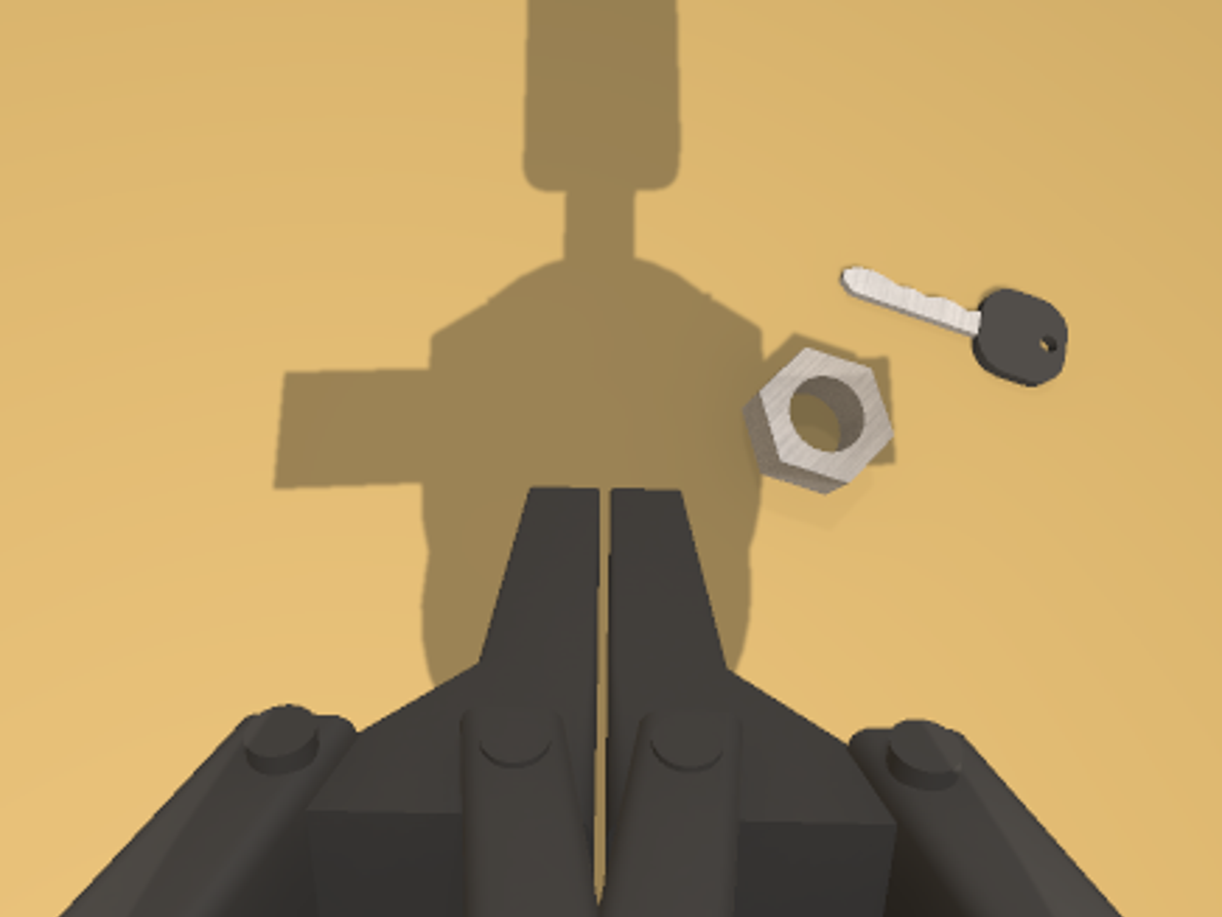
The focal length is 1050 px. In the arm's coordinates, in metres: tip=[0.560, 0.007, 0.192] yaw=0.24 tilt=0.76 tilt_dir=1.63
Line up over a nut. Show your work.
Nut: pixel (850, 413)
Where the gripper would land if lowered straight down: (512, 642)
Error right in the image ≈ 0.070 m
Error up in the image ≈ 0.049 m
Image right, in the arm's axes = (cos(yaw), sin(yaw)) = (cos(0.24), sin(0.24)) = (0.971, 0.238)
Image up, in the arm's axes = (-sin(yaw), cos(yaw)) = (-0.238, 0.971)
Move = error right · image right + error up · image up = 0.070 · (0.971, 0.238) + 0.049 · (-0.238, 0.971) = (0.056, 0.064) m
New position = tip + move = (0.560, 0.007) + (0.056, 0.064) = (0.616, 0.071) m
Length of the move = √(0.056² + 0.064²) = 0.085 m
Lined up before the move (within 0.02 m)? 0.085 ≥ 0.02, so no
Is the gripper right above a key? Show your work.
Key: pixel (990, 329)
Where the gripper would land if lowered straight down: (512, 642)
Error right in the image ≈ 0.106 m
Error up in the image ≈ 0.072 m
Image right, in the arm's axes = (cos(yaw), sin(yaw)) = (cos(0.24), sin(0.24)) = (0.971, 0.238)
Image up, in the arm's axes = (-sin(yaw), cos(yaw)) = (-0.238, 0.971)
Move = error right · image right + error up · image up = 0.106 · (0.971, 0.238) + 0.072 · (-0.238, 0.971) = (0.086, 0.095) m
New position = tip + move = (0.560, 0.007) + (0.086, 0.095) = (0.646, 0.102) m
Length of the move = √(0.086² + 0.095²) = 0.128 m
Lined up (within 0.02 m)? 0.128 ≥ 0.02, so no
